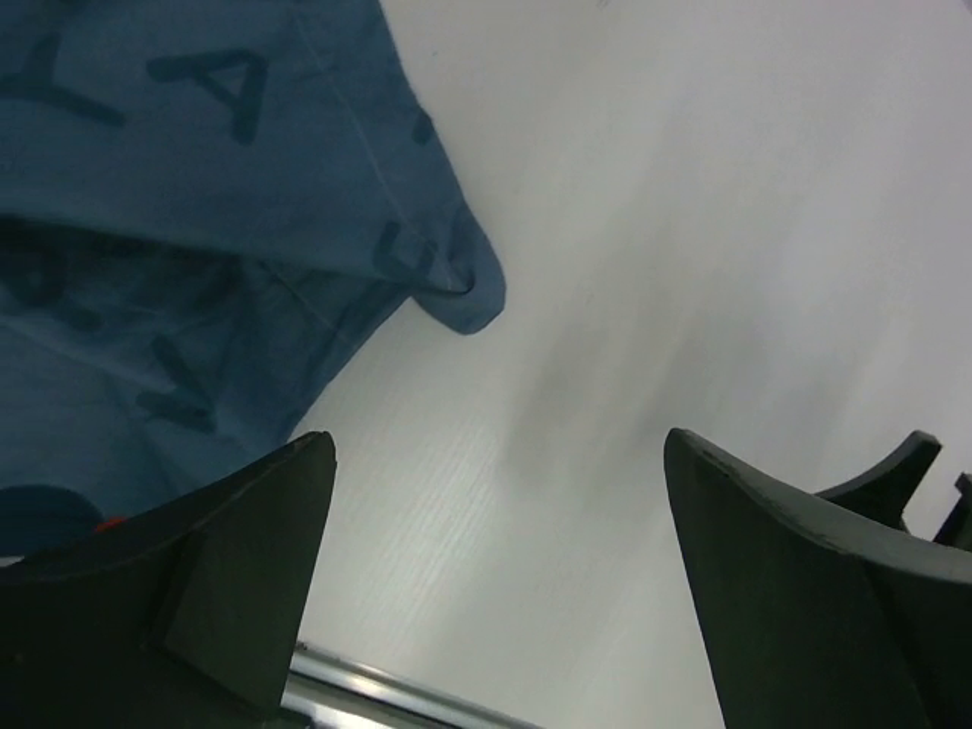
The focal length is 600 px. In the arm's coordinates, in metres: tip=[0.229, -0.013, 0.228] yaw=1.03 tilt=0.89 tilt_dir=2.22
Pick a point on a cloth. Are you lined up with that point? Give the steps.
Cloth: pixel (231, 190)
Where the gripper would land if lowered vertically: (350, 379)
Offset right in the image ≈ -0.060 m
Offset up in the image ≈ 0.091 m
Image right, in the arm's axes = (cos(yaw), sin(yaw)) = (cos(1.03), sin(1.03)) = (0.515, 0.857)
Image up, in the arm's axes = (-sin(yaw), cos(yaw)) = (-0.857, 0.515)
Move = offset right × image right + offset up × image up = -0.060 × (0.515, 0.857) + 0.091 × (-0.857, 0.515) = (-0.109, -0.005) m
Target = tip + move = (0.229, -0.013) + (-0.109, -0.005) = (0.120, -0.018) m
Distance to move = √((-0.109)² + (-0.005)²) = 0.109 m
Lined up (within 0.02 m)? 0.109 ≥ 0.02, so no
